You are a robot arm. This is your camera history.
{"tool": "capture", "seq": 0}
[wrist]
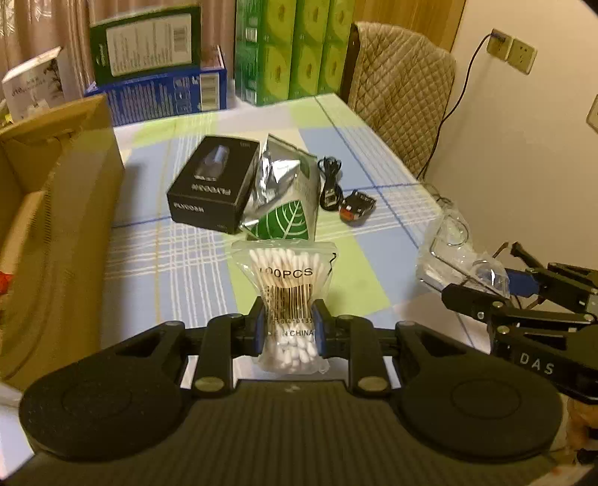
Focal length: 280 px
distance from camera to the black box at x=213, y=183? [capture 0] approximately 29.0 cm
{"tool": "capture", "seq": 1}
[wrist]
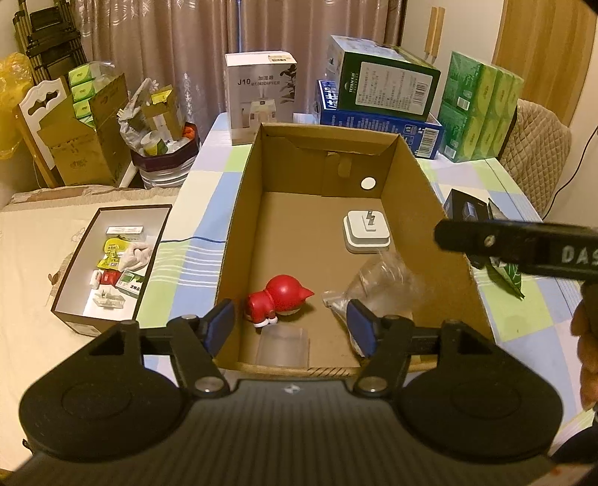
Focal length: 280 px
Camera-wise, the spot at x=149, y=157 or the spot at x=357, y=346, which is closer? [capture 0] the spot at x=357, y=346
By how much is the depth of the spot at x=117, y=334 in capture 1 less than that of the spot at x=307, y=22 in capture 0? 34.6 cm
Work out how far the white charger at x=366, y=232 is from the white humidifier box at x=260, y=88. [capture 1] approximately 34.0 cm
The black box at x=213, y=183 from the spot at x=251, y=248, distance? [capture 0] approximately 15.3 cm
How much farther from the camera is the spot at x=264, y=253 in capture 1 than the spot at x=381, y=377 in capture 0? 31.3 cm
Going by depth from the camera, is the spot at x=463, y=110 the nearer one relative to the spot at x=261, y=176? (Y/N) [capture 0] N
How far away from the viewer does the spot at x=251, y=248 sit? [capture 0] approximately 16.5 cm
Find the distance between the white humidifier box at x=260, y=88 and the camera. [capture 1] approximately 48.0 cm
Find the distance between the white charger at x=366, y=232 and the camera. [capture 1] approximately 36.9 cm
